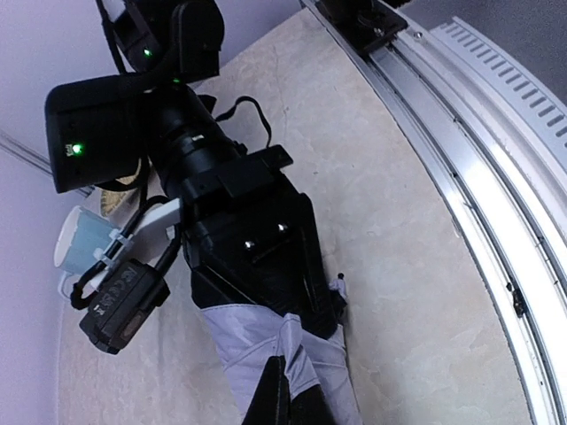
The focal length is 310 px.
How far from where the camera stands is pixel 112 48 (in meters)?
0.189

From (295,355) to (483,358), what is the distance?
131 mm

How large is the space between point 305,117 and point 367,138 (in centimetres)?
8.6

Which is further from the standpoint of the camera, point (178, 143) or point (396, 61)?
point (396, 61)

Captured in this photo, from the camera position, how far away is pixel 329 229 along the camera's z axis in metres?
0.246

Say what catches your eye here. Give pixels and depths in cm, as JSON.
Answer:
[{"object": "folded canopy", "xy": [239, 341], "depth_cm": 14.3}]

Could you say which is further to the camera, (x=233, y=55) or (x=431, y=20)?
(x=233, y=55)

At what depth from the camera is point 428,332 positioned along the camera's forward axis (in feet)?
0.558

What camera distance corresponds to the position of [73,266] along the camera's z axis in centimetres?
30.7

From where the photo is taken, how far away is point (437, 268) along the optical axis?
0.602ft

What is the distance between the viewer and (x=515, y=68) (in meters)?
0.194

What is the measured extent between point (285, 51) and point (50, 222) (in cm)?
67.7

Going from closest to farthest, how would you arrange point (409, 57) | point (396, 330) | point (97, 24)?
point (396, 330)
point (409, 57)
point (97, 24)

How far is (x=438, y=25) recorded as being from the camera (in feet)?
0.863

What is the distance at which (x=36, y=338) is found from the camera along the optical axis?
475 mm

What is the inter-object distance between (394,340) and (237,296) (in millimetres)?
105

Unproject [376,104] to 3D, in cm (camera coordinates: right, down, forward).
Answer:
(8.7, -10.2, 27.2)

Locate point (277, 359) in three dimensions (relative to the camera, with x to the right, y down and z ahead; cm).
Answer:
(-0.2, 4.4, 8.7)
